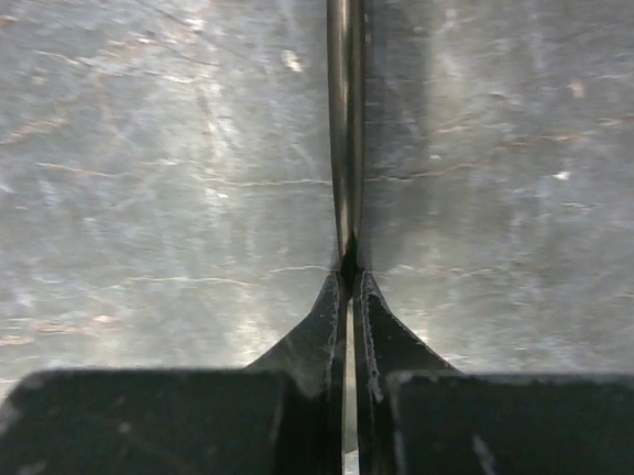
Check which of pixel (556, 24) and pixel (294, 241) is farther from the camera. Answer in a sentence.

Between pixel (556, 24) and pixel (294, 241), the object deeper in the scene is pixel (294, 241).

which one closer to camera, pixel (565, 415) or pixel (418, 202)? Answer in a sentence.

Of pixel (418, 202) and pixel (565, 415), the one nearer the lens is pixel (565, 415).

Work out how far pixel (565, 415) is from pixel (294, 241). Give it in centimetres. Answer in a sentence.

The Euclidean distance from pixel (565, 415) to pixel (294, 241) measures 11.7 centimetres.

Looking at this photo, is pixel (632, 28) farther from the camera than pixel (450, 348)? Write 1 for yes and 0 for no.

0

i need the depth for pixel (463, 213)
Give it in centimetres. Answer in a sentence.

Measured from the camera, pixel (463, 213) is 13.6 centimetres away.

